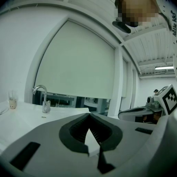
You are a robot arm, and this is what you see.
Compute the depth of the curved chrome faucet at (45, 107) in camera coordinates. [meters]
0.391

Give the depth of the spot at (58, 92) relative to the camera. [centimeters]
67.1

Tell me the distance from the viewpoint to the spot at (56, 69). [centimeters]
64.0

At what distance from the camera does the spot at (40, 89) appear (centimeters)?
52.0

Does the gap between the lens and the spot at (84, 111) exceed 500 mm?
Yes

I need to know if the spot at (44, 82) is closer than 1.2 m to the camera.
Yes

